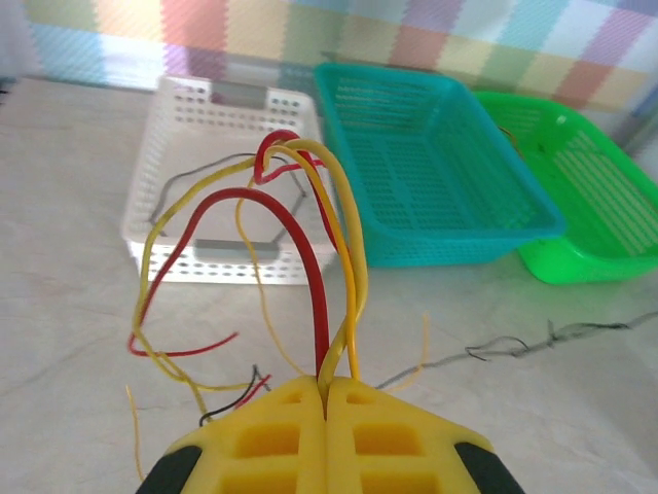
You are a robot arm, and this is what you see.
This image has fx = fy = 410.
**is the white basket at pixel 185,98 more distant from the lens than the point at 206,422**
yes

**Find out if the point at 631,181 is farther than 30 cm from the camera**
yes

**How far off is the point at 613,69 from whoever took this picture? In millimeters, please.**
approx. 745 mm

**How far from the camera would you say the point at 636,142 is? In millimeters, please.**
approx. 860 mm

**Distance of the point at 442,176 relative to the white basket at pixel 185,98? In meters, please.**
approx. 0.409 m

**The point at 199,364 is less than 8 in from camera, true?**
no

